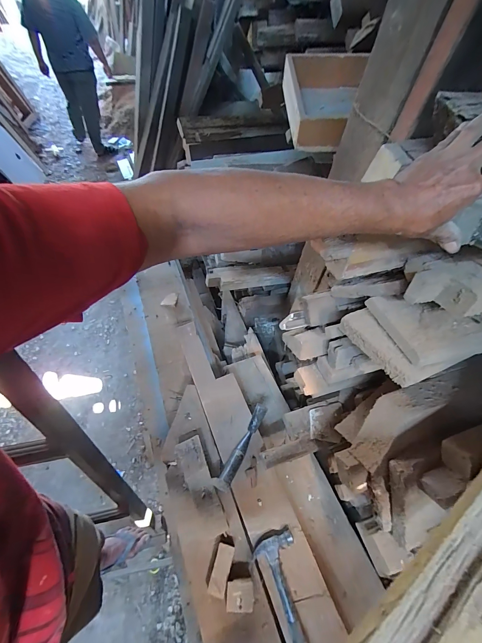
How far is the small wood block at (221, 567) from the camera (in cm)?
62.8
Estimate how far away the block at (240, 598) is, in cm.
60.8
